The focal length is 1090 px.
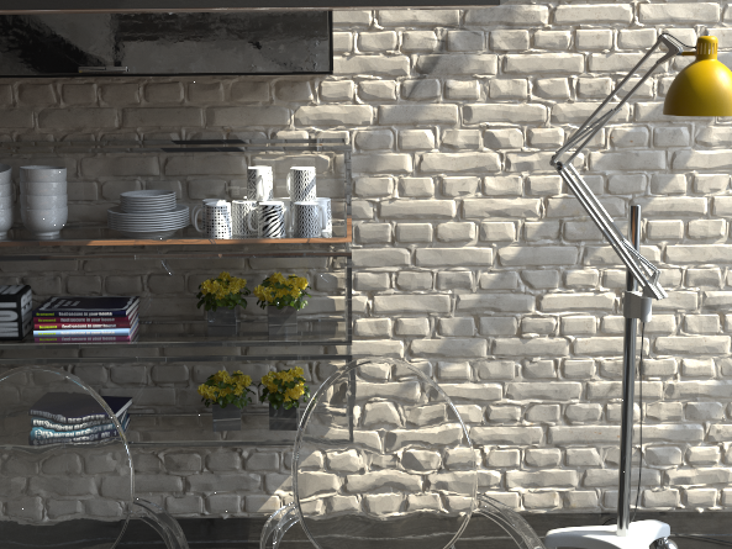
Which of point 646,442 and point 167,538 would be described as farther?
point 646,442

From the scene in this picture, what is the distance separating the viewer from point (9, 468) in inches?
84.4

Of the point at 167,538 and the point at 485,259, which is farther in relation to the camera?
the point at 485,259

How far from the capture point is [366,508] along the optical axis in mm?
2216

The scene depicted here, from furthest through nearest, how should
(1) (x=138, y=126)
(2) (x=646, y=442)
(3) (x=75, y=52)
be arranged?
1. (2) (x=646, y=442)
2. (1) (x=138, y=126)
3. (3) (x=75, y=52)

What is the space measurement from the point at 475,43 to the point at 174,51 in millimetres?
982

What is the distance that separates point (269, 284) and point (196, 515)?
91 centimetres

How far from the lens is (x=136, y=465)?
3693 mm

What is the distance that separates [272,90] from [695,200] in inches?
55.9

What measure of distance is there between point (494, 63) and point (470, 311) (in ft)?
2.66

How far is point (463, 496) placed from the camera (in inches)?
87.7

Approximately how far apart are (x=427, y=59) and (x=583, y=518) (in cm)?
164

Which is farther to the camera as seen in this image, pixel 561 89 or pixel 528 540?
pixel 561 89

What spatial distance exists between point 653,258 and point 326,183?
1106 mm

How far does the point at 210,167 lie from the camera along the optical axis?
11.4ft

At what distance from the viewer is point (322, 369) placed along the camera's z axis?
11.9 ft

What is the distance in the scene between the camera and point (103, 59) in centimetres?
305

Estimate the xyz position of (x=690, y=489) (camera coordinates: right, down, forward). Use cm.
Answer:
(112, 74, 381)

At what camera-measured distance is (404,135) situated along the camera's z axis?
3.51 meters

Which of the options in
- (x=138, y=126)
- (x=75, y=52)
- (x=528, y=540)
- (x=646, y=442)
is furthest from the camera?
(x=646, y=442)

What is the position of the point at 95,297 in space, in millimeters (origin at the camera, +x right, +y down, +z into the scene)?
(-872, 75, 3492)

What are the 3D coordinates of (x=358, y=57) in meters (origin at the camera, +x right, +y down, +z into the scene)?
(-0.02, -0.69, 3.46)

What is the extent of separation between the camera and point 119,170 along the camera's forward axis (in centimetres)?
347
